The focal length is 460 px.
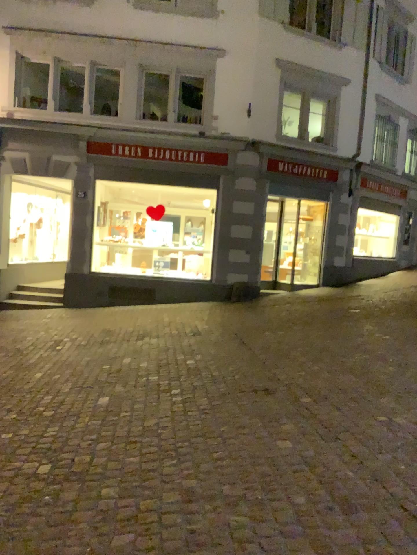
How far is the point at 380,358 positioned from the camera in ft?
16.3

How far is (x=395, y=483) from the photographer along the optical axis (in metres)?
2.41

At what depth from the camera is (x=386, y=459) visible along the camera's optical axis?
2672 mm

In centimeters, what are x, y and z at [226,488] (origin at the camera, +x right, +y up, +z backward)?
(10, -115, -245)

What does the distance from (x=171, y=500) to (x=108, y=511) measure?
313mm

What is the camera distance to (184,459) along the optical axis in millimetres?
2803

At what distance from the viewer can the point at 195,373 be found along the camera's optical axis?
466 centimetres

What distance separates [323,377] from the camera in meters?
4.37

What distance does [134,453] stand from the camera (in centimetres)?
291

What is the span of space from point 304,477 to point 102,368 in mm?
2816

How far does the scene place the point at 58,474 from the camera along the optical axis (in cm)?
268

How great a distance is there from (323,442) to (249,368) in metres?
1.85

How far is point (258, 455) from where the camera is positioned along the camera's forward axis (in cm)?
281

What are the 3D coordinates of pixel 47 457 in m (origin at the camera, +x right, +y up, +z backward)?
(-1.01, -1.17, -2.91)

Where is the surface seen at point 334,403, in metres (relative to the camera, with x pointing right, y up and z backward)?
(1.00, -1.04, -3.65)
